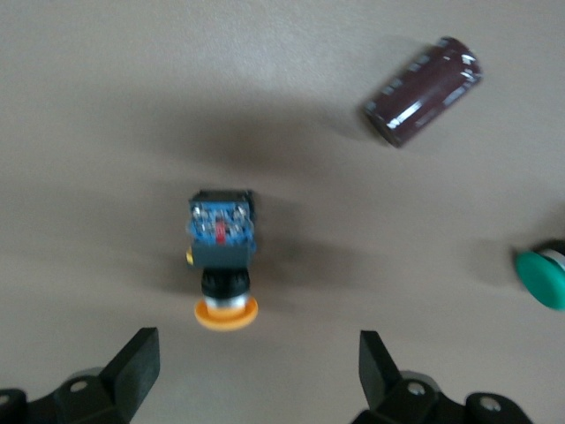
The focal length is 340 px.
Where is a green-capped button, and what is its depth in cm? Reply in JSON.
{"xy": [542, 276], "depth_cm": 20.6}
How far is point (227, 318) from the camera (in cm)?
20.3
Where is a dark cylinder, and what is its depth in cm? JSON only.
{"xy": [444, 71], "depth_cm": 16.5}
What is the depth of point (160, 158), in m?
0.200
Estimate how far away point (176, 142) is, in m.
0.197
